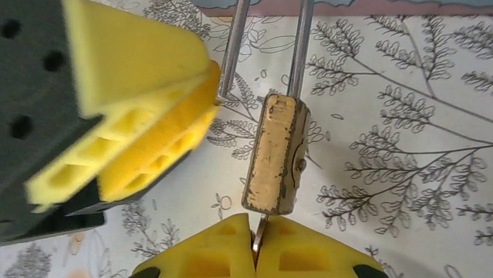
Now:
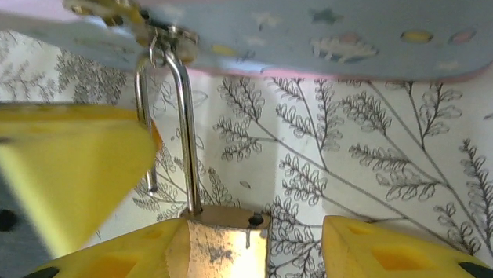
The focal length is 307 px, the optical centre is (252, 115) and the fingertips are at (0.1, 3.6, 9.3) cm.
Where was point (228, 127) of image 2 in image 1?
[320, 65]
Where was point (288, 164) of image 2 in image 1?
[388, 95]
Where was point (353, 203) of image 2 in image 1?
[466, 128]
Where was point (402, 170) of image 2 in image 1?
out of view
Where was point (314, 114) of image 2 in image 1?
[421, 47]
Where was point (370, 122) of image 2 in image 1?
[488, 50]
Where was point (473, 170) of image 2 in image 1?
out of view
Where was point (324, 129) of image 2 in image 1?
[433, 60]
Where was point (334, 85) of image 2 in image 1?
[445, 19]
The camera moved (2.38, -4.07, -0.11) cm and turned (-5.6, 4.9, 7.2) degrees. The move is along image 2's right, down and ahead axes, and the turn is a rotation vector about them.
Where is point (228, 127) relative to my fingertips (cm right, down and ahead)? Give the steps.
Match in image 1: (320, 65)
Lens distortion: small
Corrected for the turn = (320, 65) rotated by (5.6, -4.9, -7.2) degrees = (285, 28)
Disparity in y = 28 - 127 = -99 px
Pixels from centre = 28 - 115 = -87 px
Depth = (focal length × move down - pixels from centre × move ahead) / disparity = (307 × (-4.07) - (-87) × (-0.11)) / (-99) = (-1249.49 - 9.57) / (-99) = -1259.06 / (-99) = 12.7 cm
Right of the camera = (x - centre x) × depth / focal length = (228 - 252) × 12.7 / 307 = -1.0 cm
Down from the camera = (y - centre y) × depth / focal length = (127 - 115) × 12.7 / 307 = 0.5 cm
Offset = (right, down, depth) - fingertips = (-1.0, 0.5, 12.7) - (0.1, 3.6, 9.3) = (-1.1, -3.1, 3.4) cm
Between the fingers? no
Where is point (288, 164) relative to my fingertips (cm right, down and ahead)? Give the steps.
Match in image 1: (388, 95)
Lens distortion: small
Corrected for the turn = (388, 95) rotated by (5.6, -4.9, -7.2) degrees = (354, 51)
Disparity in y = 51 - 164 = -113 px
Pixels from centre = 51 - 115 = -64 px
Depth = (focal length × move down - pixels from centre × move ahead) / disparity = (307 × (-4.07) - (-64) × (-0.11)) / (-113) = (-1249.49 - 7.04) / (-113) = -1256.53 / (-113) = 11.1 cm
Right of the camera = (x - centre x) × depth / focal length = (288 - 252) × 11.1 / 307 = 1.3 cm
Down from the camera = (y - centre y) × depth / focal length = (164 - 115) × 11.1 / 307 = 1.8 cm
Offset = (right, down, depth) - fingertips = (1.3, 1.8, 11.1) - (0.1, 3.6, 9.3) = (1.2, -1.8, 1.8) cm
Between the fingers? no
